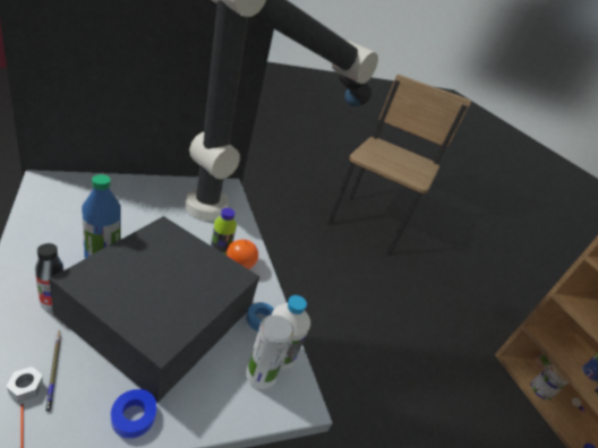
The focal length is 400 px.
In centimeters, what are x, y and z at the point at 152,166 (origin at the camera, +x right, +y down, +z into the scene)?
(-40.4, -15.7, 108.5)

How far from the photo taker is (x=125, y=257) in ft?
2.351

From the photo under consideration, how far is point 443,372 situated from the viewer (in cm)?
177.8

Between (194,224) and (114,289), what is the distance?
0.346 meters

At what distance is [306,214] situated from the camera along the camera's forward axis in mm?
2461

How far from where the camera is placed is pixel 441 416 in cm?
160.5

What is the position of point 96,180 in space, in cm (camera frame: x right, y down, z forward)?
(-35.8, -7.7, 69.3)

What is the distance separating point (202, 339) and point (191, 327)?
0.115ft

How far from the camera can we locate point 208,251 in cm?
78.6

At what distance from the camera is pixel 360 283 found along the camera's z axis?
2.091 m

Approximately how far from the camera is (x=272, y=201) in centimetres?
247.3

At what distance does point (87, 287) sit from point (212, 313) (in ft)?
0.676

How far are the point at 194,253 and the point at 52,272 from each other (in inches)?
9.41

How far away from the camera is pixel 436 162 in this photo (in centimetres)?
237.6

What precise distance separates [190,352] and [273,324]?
14.1 centimetres

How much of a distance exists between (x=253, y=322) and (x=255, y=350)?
4.94 inches

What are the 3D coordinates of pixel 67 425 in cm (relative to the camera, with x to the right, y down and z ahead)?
(-32.7, 28.5, 56.6)

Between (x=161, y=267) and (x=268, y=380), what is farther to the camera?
(x=161, y=267)

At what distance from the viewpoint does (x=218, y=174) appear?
0.933m
